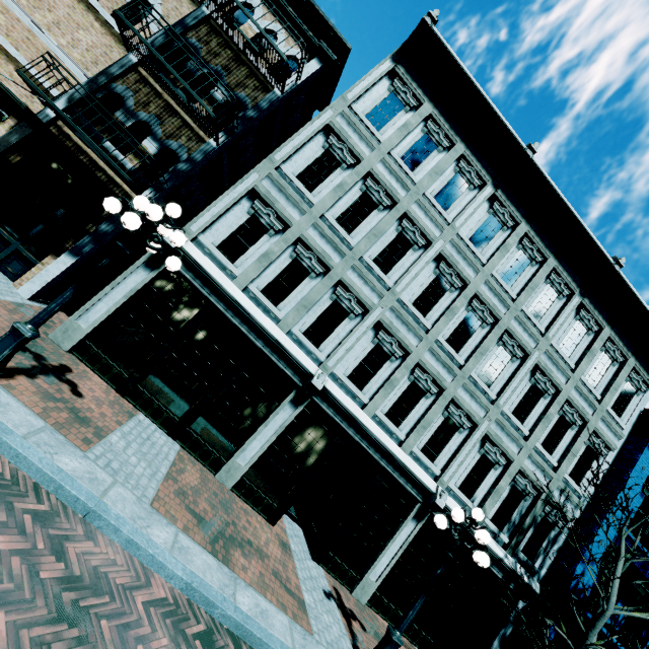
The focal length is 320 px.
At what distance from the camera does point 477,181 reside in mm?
10625

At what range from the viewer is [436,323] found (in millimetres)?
9883

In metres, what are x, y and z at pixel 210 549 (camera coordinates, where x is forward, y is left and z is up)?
(5.49, 1.93, -3.80)

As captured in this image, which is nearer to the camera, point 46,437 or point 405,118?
point 46,437

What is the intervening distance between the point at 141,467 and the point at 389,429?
21.0 feet

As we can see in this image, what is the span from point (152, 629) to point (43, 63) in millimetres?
12565

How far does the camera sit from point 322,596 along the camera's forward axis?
23.9 feet

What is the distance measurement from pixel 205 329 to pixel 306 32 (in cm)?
984

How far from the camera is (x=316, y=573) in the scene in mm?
8109

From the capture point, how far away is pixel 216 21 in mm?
9609

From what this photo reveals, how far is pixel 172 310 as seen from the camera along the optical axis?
320 inches

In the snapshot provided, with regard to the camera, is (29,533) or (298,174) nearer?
(29,533)

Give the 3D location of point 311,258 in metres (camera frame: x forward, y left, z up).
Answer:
(9.05, 0.35, 1.85)

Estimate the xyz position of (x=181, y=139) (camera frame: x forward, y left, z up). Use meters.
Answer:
(9.28, 4.10, 5.29)

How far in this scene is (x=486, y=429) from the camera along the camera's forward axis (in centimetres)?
1016

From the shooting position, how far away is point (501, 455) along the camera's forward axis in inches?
406

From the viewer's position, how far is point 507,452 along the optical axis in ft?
34.0

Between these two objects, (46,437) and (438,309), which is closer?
(46,437)

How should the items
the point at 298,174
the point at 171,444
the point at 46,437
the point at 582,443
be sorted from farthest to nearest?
the point at 582,443, the point at 298,174, the point at 171,444, the point at 46,437

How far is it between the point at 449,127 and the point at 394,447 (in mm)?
10067

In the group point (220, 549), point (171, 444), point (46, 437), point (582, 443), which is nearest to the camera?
point (46, 437)

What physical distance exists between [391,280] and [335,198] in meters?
2.90

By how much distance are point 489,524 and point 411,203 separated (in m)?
10.3
